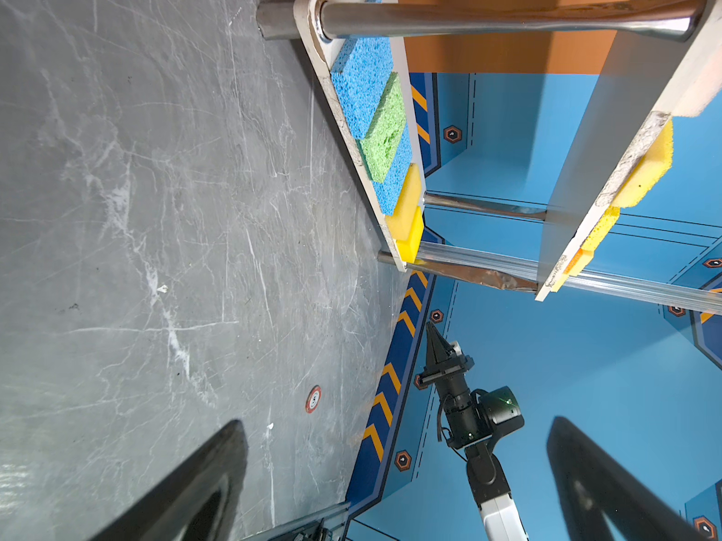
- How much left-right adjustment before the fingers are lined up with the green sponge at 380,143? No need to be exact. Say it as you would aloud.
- Left: two centimetres
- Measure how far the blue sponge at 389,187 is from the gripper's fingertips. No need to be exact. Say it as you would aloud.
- Thirty-nine centimetres
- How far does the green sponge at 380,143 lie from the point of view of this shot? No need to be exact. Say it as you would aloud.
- Thirty-eight centimetres
